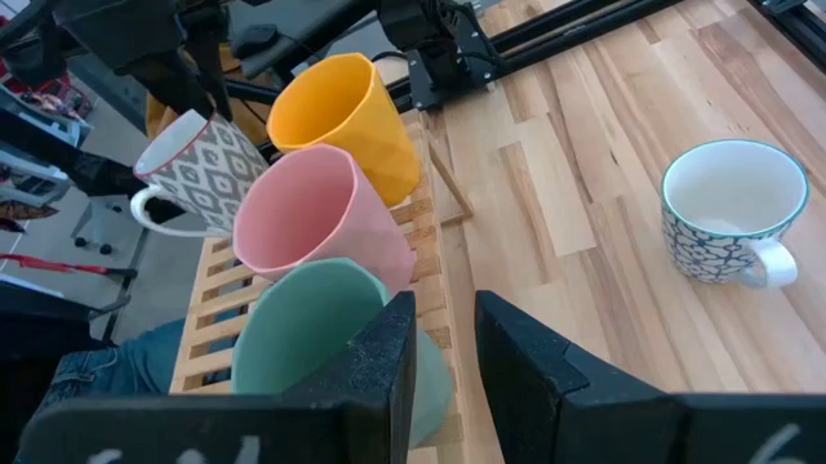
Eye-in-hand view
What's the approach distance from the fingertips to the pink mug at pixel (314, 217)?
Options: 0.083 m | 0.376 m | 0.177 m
0.177 m
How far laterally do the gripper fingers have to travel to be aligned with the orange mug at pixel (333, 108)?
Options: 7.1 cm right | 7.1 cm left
7.1 cm left
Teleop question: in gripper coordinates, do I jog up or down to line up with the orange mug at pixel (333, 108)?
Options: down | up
up
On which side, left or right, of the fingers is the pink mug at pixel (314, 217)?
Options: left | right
left
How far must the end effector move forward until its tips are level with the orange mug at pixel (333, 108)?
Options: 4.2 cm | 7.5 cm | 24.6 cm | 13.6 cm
24.6 cm
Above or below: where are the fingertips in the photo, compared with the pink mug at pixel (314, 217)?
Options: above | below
below
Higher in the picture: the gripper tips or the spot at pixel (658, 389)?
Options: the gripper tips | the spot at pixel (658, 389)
the gripper tips
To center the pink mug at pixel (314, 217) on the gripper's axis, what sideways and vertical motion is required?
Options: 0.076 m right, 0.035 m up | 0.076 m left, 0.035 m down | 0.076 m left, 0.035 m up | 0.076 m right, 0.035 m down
0.076 m left, 0.035 m down
